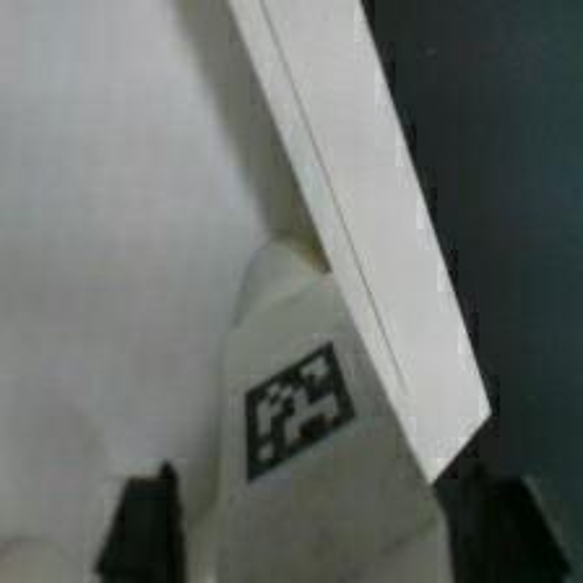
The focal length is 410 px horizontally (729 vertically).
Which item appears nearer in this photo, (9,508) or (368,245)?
(368,245)

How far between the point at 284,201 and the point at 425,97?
0.051 meters

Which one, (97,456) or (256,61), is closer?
(256,61)

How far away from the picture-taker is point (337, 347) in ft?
0.287

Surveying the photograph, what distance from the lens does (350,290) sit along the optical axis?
0.119m

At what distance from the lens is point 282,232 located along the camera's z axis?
5.59 inches

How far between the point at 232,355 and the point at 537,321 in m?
0.122

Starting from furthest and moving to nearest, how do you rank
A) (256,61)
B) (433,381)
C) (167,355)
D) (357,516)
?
(167,355) > (433,381) > (256,61) > (357,516)

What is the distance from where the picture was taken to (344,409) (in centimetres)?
7.5

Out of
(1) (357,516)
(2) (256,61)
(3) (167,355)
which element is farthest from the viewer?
(3) (167,355)

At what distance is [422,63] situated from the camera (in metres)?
0.137

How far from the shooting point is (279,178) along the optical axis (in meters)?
0.138

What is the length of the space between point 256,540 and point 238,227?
0.083 metres

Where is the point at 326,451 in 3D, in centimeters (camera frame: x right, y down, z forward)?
(0.5, 1.6, 7.0)

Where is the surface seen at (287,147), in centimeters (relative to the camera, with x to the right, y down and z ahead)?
(-0.2, -2.1, 11.0)

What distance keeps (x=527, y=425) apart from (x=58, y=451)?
180 mm

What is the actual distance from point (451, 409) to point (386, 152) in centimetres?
5.1

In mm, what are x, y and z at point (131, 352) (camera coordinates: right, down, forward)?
(-58, 13, 145)

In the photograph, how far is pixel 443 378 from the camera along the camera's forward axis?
4.98 inches

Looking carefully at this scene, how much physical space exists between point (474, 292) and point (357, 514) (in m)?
0.110

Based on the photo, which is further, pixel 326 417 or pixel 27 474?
pixel 27 474

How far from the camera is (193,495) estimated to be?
0.518ft

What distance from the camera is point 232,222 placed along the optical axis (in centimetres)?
14.0
